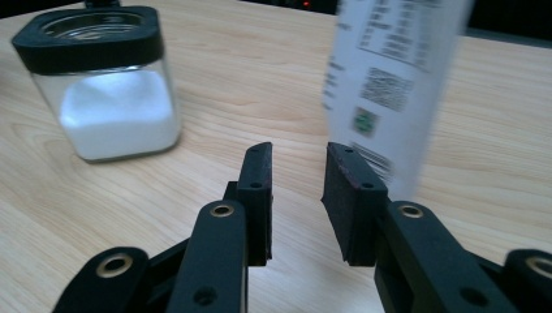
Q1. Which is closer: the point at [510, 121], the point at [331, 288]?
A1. the point at [331, 288]

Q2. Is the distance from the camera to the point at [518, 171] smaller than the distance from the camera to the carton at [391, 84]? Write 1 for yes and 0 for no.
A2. 0

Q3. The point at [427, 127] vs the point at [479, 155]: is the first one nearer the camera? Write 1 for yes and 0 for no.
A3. 1

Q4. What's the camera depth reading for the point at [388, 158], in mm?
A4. roughly 133mm

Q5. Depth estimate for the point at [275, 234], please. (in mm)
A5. roughly 154mm

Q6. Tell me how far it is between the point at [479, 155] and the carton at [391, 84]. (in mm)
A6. roughly 138mm

